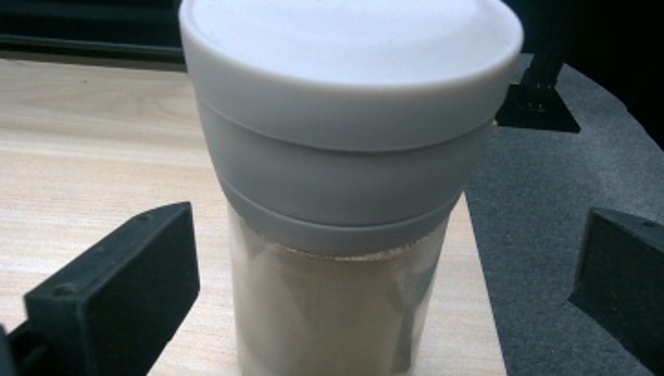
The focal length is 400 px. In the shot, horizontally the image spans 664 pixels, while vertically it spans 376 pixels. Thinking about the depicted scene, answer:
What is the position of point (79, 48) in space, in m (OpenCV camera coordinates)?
(-0.187, -0.104, 0.303)

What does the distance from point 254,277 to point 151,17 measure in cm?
32.2

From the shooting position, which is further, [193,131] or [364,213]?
[193,131]

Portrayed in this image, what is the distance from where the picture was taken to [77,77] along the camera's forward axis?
0.29 metres

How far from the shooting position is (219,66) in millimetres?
52

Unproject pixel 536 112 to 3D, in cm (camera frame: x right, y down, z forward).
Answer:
(65.0, -23.9, 123.9)

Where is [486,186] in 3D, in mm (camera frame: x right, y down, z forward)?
(411, -5, 1042)

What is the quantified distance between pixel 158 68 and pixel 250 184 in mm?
280

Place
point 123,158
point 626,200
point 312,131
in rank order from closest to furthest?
1. point 312,131
2. point 123,158
3. point 626,200

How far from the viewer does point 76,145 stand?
9.31 inches

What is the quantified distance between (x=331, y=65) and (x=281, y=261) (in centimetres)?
4.3

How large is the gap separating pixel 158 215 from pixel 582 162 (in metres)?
1.30

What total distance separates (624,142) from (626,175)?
6.72 inches

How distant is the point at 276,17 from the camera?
5.8cm

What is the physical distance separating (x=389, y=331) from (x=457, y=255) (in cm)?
10.6

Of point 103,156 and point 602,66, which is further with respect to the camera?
point 602,66

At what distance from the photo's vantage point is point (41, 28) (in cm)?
31.4

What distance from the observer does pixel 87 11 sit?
13.24 inches

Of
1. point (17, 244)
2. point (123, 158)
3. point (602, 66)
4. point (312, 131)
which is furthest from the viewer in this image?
point (602, 66)

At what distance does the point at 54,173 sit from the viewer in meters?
0.22

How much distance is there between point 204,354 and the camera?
6.00 inches

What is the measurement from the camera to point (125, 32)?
0.31 metres

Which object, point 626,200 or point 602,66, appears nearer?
point 626,200
